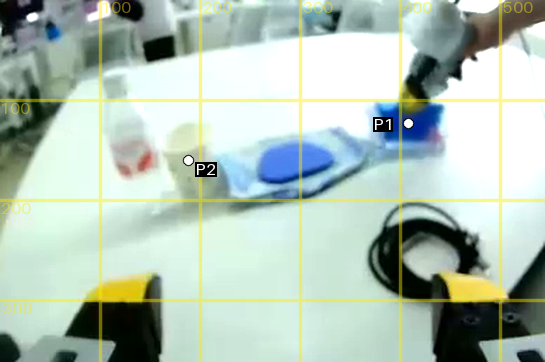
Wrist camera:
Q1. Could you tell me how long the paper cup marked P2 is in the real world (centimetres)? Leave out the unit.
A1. 10.0

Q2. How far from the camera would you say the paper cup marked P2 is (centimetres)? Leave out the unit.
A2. 32.0

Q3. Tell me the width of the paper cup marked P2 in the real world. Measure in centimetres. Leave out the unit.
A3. 5.3

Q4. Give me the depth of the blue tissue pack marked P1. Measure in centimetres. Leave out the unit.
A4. 44.5

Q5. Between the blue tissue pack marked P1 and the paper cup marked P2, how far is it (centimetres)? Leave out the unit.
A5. 32.8

